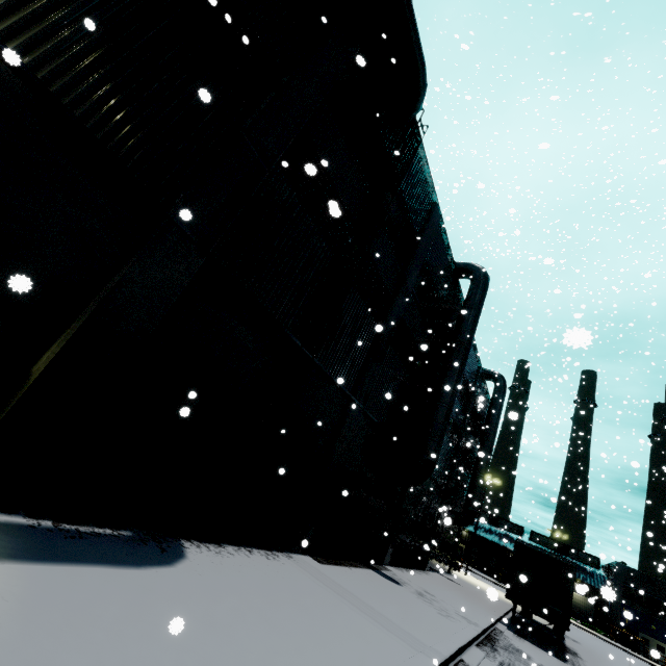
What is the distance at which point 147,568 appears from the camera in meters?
4.89

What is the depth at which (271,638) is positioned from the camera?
4.65 meters

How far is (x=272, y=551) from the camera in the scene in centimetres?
895

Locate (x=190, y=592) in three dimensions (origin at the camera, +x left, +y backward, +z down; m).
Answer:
(2.05, -4.81, 3.75)

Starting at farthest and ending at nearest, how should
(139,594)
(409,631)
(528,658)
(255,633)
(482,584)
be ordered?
1. (482,584)
2. (528,658)
3. (409,631)
4. (255,633)
5. (139,594)

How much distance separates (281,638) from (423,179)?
15246 mm

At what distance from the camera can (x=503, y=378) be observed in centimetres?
2825

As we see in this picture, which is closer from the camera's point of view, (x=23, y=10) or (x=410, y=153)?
(x=23, y=10)

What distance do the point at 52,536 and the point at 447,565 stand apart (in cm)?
3041

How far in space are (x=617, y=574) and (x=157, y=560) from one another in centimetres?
7221

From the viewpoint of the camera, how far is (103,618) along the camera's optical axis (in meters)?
3.45

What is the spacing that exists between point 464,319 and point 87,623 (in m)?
17.1

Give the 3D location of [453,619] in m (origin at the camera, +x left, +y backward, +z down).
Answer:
(-4.06, -11.25, 9.69)

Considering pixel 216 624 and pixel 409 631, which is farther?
pixel 409 631

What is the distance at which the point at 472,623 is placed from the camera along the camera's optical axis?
12.0m

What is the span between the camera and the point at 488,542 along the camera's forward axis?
65250 millimetres

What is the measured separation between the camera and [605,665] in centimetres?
2016

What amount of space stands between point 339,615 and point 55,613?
540 cm

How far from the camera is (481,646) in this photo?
10.4 meters

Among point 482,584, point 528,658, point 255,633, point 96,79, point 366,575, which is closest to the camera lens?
point 255,633

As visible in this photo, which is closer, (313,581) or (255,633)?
(255,633)

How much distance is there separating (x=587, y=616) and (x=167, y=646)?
262ft

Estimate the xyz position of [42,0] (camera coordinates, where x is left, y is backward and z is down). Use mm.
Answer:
(3808, -4359, -4353)
